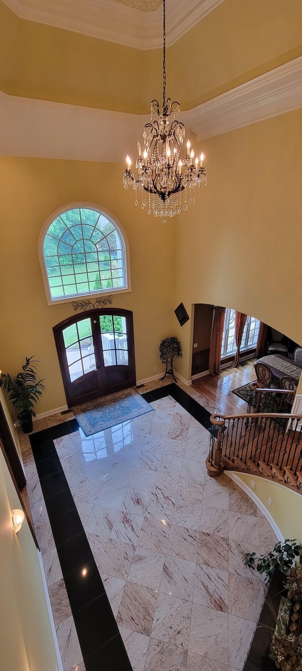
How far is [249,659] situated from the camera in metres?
2.91

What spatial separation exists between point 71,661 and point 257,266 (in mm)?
5406

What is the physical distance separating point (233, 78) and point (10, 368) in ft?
18.9

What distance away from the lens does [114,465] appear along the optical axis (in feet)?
17.2

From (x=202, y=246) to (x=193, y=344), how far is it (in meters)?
2.64

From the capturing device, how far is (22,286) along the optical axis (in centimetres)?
532

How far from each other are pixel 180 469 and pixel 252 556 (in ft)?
5.44

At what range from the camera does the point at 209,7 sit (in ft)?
10.2

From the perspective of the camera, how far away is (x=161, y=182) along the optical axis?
279cm

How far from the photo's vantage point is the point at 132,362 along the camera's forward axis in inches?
285

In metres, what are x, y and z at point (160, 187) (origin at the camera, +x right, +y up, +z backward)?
(0.09, 1.44, -2.83)

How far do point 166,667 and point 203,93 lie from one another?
6.94m

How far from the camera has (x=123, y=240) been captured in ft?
20.1

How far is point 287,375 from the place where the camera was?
22.1ft

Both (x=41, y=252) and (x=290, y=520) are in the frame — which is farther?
(x=41, y=252)

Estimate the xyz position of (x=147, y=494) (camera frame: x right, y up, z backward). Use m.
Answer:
(-0.05, -2.56, -4.71)

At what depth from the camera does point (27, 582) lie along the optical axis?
2.23m

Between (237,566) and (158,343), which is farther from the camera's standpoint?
(158,343)

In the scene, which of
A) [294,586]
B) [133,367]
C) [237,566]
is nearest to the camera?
[294,586]

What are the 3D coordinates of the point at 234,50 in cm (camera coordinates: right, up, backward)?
(97, 330, -338)

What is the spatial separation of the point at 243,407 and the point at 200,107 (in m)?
5.75

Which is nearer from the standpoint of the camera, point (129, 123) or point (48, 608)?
point (48, 608)

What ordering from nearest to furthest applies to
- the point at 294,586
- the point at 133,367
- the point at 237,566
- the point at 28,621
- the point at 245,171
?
the point at 28,621 < the point at 294,586 < the point at 237,566 < the point at 245,171 < the point at 133,367
